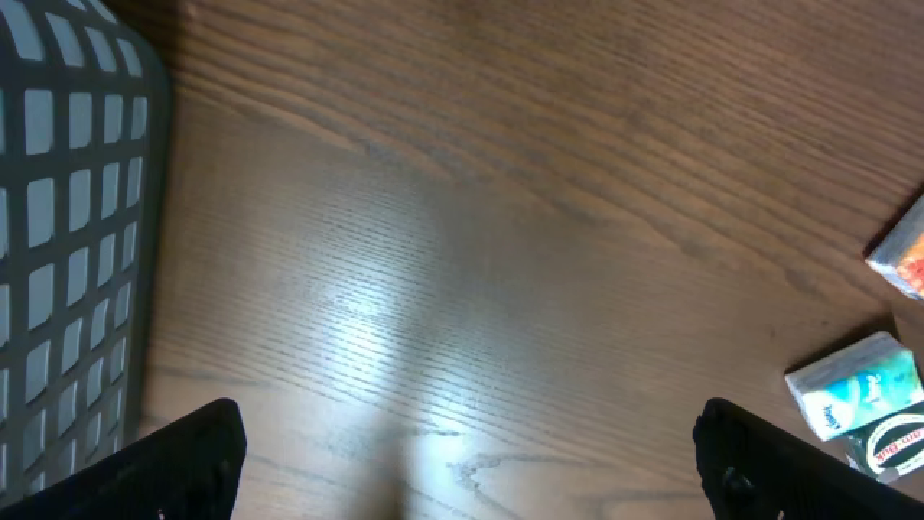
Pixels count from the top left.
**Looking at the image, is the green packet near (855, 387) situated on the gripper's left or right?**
right

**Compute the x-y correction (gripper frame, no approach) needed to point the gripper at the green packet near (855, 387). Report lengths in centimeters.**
right 27.5 cm, down 15.1 cm

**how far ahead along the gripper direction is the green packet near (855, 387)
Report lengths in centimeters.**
18.3 cm

